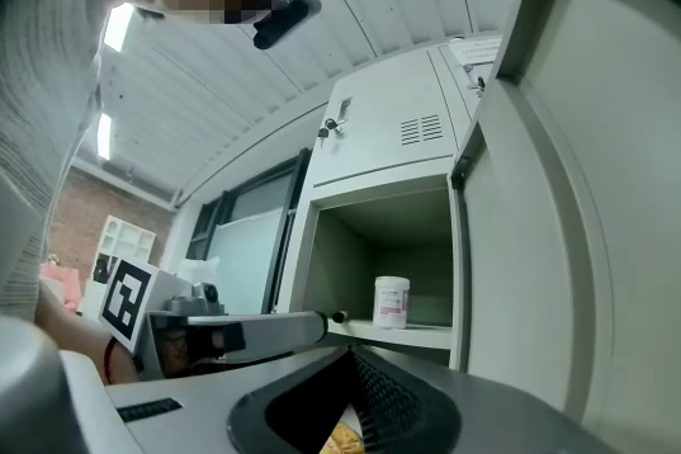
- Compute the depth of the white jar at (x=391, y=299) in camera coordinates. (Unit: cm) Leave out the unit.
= 27.9
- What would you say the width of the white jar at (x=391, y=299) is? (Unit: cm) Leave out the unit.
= 5.0
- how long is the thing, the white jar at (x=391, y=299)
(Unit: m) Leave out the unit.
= 0.076
